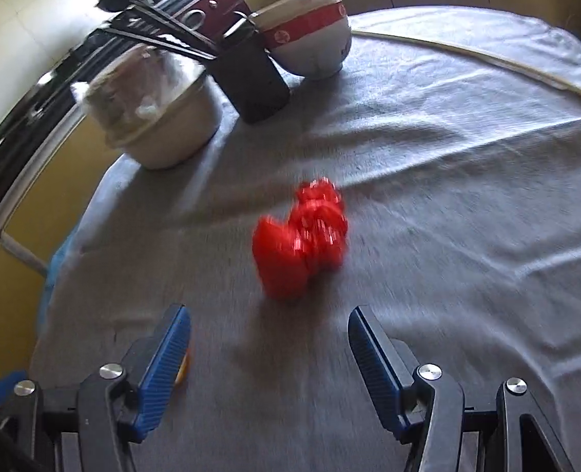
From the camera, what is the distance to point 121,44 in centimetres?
54.0

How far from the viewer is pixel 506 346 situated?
0.466 ft

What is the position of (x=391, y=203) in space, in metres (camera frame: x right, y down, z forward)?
(0.076, -0.024, 0.228)

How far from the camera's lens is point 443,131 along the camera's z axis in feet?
0.793

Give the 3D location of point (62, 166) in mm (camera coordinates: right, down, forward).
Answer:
(-437, -131, 482)

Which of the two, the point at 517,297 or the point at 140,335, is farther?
the point at 140,335

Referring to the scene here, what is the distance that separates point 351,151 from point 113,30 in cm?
28.6

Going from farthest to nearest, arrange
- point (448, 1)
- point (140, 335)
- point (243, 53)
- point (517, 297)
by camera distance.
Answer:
point (448, 1) → point (243, 53) → point (140, 335) → point (517, 297)

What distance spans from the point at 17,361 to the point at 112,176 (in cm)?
42.4

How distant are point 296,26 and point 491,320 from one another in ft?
1.074

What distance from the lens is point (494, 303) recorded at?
15.8 cm

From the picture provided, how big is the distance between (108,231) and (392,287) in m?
0.368

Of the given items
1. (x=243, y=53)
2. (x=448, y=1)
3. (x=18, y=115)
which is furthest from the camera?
(x=448, y=1)

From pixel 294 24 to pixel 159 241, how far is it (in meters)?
0.282

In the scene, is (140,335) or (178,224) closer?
(140,335)

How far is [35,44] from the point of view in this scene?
70.0 cm

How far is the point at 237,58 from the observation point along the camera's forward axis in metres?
0.309

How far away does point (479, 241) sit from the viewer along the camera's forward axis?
0.182 m

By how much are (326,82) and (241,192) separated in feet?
0.599

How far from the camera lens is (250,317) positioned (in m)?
0.225

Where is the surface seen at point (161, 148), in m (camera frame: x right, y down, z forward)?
(-0.158, -0.109, 0.356)

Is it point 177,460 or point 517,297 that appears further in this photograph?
point 177,460

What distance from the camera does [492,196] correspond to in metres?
0.193
